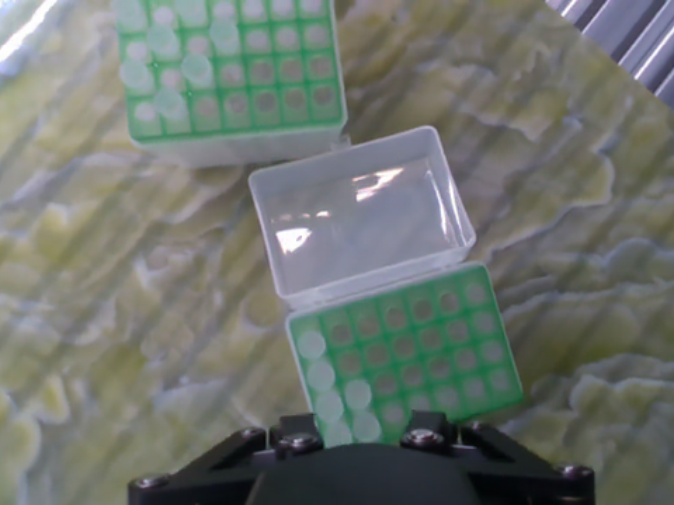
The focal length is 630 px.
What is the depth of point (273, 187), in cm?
43.0
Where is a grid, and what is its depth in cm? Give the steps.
Location: (402, 351)
Opposite edges: (306, 390), (504, 333)
Span in pixels = sqrt((504 - 306)^2 + (390 - 333)^2) = 206 px
True span ≈ 12.1 cm
Distance from the camera = focal length * true span / span in pixels = 630 * 12.1 / 206 = 37.0 cm
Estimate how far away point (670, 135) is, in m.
0.524
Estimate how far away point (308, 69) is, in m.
0.366
